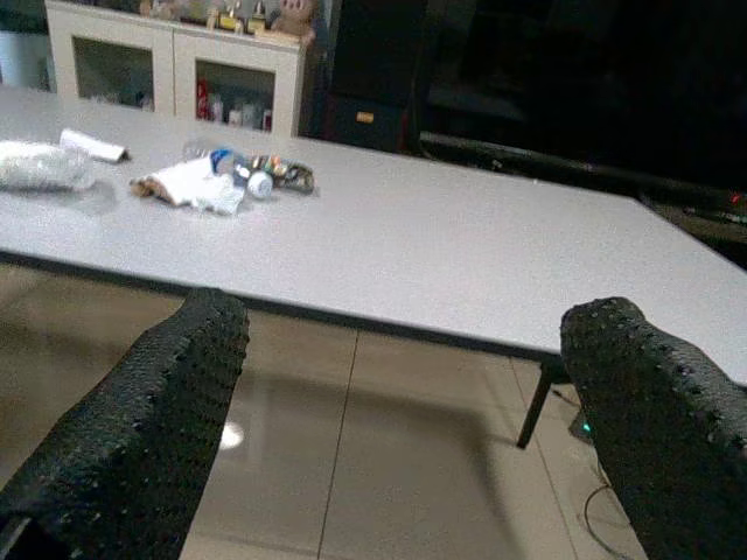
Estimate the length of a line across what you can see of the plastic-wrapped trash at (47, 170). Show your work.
Real size ≈ 5.0 cm
Edge pixels: (47, 145), (47, 190)
Apparent size = 190 - 145 = 45 px
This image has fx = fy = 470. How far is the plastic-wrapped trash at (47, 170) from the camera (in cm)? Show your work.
Depth = focal length · real size / apparent size = 470 · 5.0 / 45 = 52.2 cm
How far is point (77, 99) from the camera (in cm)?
100.8
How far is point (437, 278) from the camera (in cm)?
48.8
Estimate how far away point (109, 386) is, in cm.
6.5
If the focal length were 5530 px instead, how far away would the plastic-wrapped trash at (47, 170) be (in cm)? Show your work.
Depth = focal length · real size / apparent size = 5530 · 5.0 / 45 = 614.4 cm
